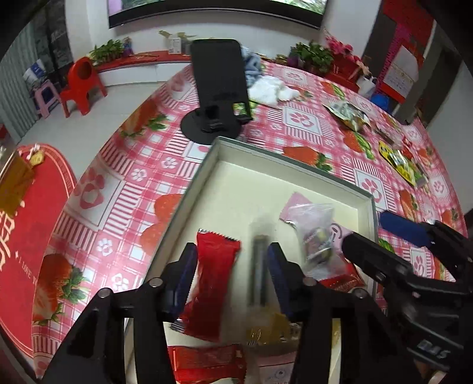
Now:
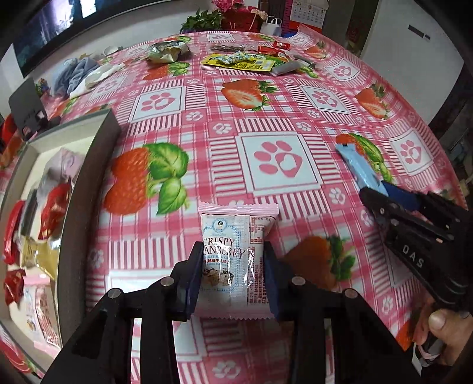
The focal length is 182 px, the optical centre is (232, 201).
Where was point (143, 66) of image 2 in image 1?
[327, 115]
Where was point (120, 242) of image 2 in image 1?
hidden
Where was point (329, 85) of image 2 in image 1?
[432, 202]
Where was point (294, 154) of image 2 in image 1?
[422, 265]
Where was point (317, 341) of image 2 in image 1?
on the gripper
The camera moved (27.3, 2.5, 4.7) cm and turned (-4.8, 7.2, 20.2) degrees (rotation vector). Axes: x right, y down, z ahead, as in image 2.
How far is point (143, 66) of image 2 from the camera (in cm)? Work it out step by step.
Same point in image 1: (327, 115)
Lens distortion: too large to triangulate
Depth by eye: about 27.2 cm
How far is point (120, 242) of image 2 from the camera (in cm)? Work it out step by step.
Same point in image 1: hidden, so can't triangulate
Depth by eye: about 12.5 cm
